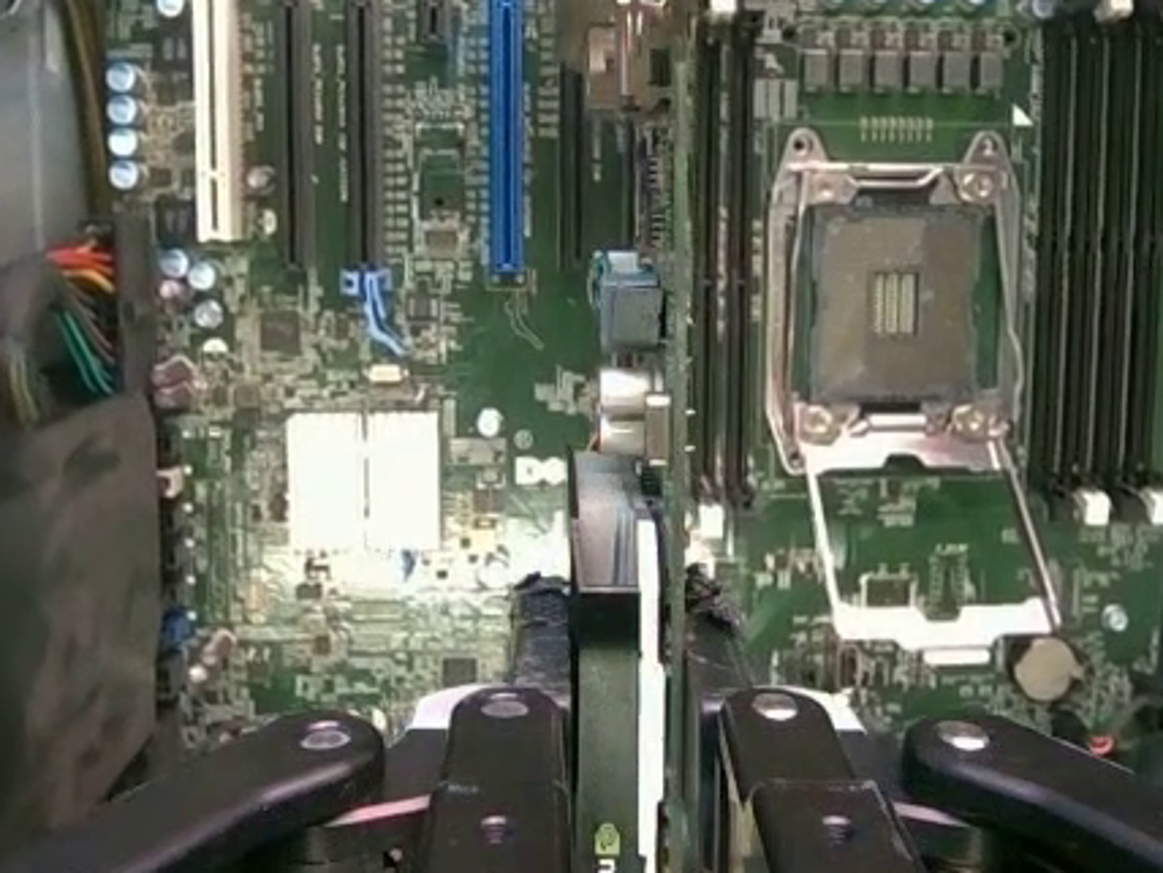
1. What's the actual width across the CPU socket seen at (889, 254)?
Around 7.4 cm across.
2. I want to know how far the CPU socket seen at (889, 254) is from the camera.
Somewhere near 31.8 cm.
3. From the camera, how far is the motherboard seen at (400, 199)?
Depth: 31.3 cm.
